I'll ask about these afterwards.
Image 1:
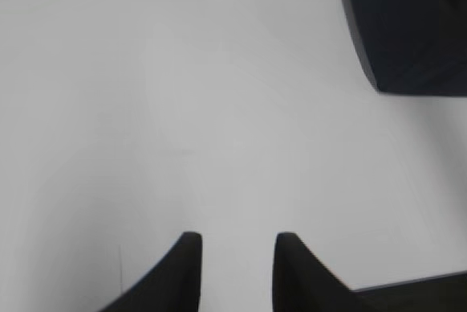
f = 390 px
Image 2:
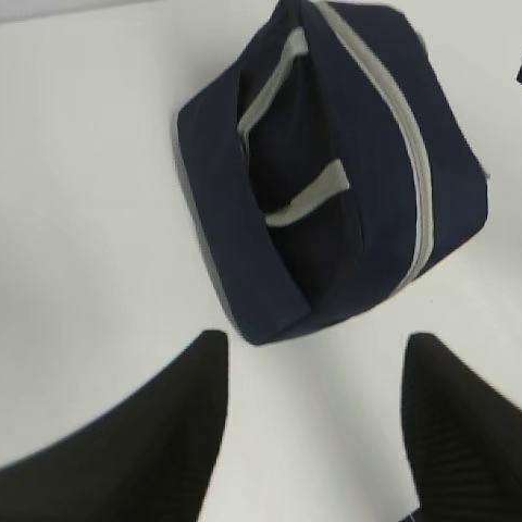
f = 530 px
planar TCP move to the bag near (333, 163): right by 10mm, up by 0mm
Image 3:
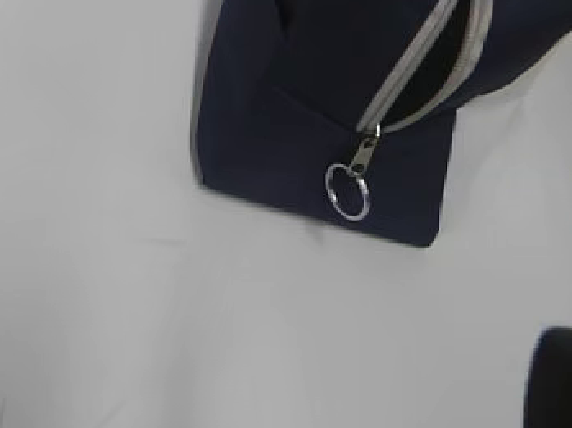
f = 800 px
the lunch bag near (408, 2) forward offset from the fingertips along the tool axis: 232mm
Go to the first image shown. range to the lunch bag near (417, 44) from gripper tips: 351mm
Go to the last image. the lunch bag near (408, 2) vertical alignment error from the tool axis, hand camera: up by 25mm
